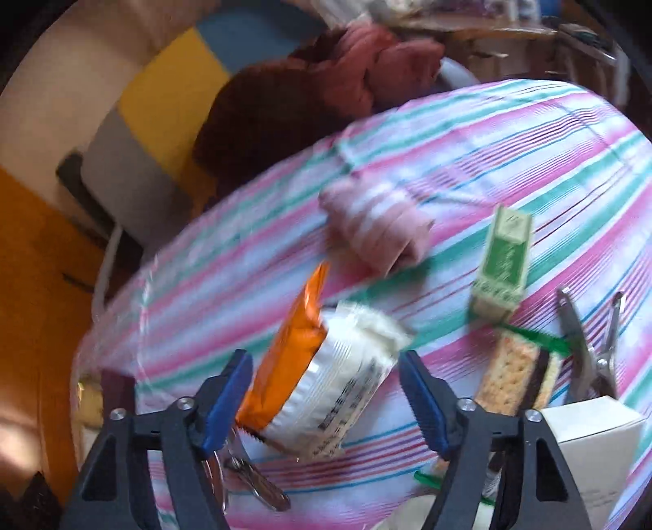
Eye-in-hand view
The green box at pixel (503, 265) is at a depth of 120 mm.
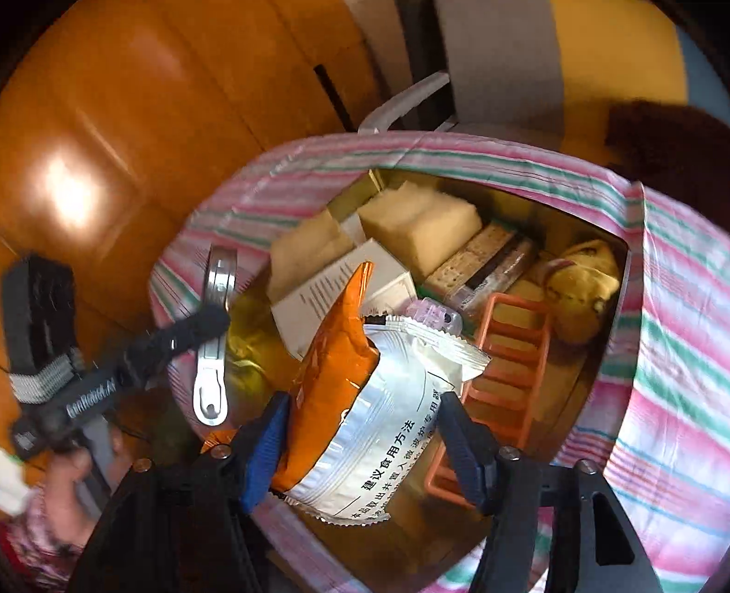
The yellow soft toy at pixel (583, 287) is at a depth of 142 mm.
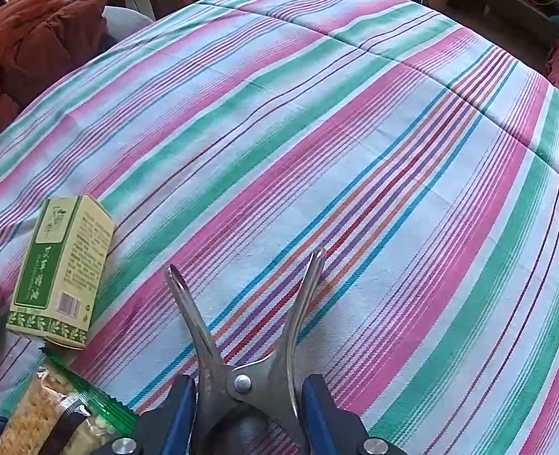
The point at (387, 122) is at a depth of 206 mm.
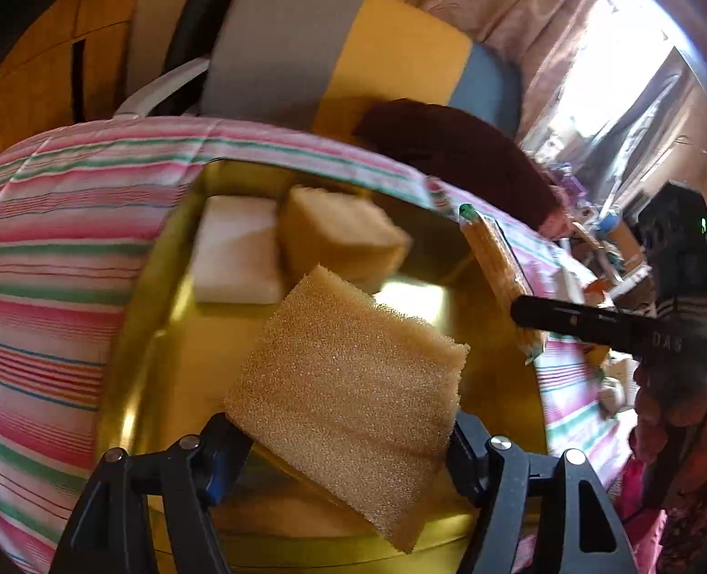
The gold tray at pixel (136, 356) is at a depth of 115 mm.
